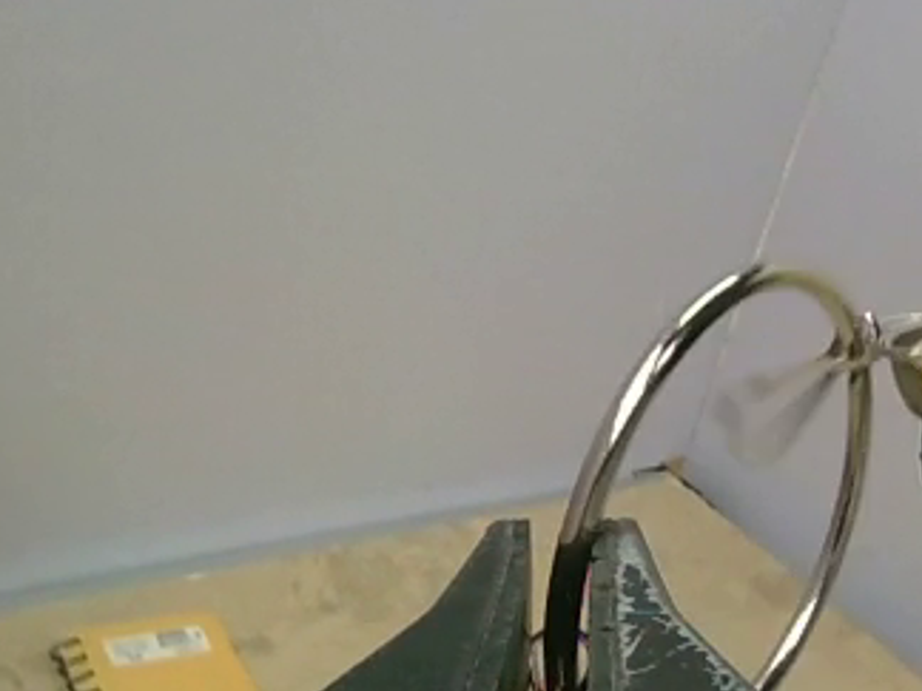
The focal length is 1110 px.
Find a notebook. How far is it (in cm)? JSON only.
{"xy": [149, 675], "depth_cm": 55.4}
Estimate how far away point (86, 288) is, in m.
0.571
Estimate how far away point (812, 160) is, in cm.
87.3
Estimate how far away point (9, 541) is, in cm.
60.8
